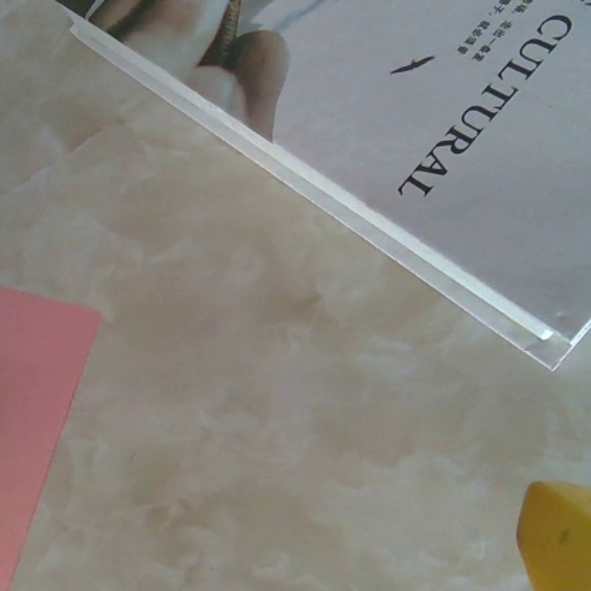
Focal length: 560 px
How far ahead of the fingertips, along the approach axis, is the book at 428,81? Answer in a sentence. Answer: The forward distance from the fingertips along the gripper's pointing direction to the book at 428,81 is 10.7 cm.
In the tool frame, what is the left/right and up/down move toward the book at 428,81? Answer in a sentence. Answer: Aligning the claw with the book at 428,81 in the tool frame takes 5.4 cm right and 5.9 cm up.
